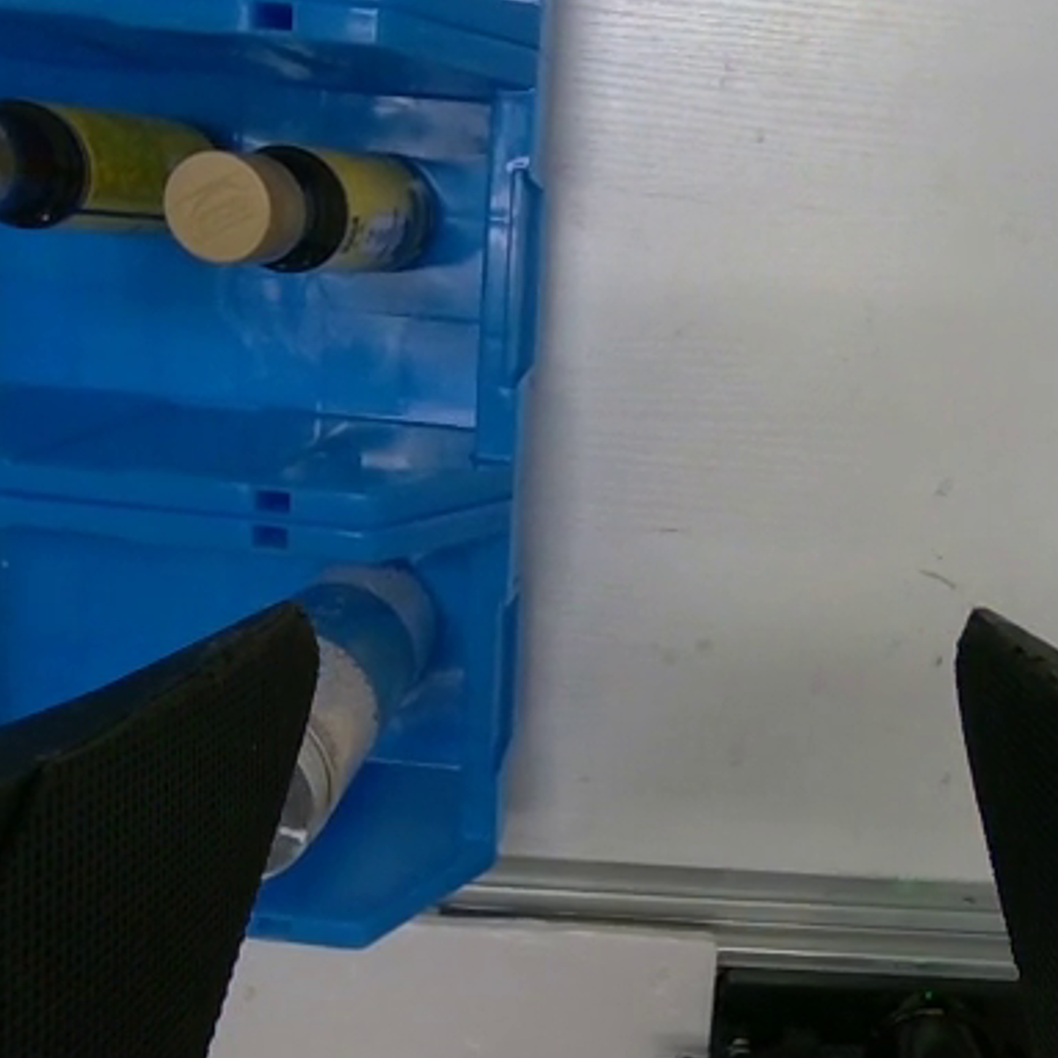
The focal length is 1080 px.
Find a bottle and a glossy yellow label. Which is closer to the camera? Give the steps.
Bottle: pixel (37, 163), depth ~ 29.8 cm
Glossy yellow label: pixel (130, 150), depth ~ 33.8 cm
Compare the depths: 29.8 < 33.8
Closer to the camera: bottle
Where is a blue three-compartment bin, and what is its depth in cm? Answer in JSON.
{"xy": [81, 444], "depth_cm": 35.9}
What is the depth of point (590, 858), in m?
0.484
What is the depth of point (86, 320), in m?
0.428
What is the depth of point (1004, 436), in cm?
43.3
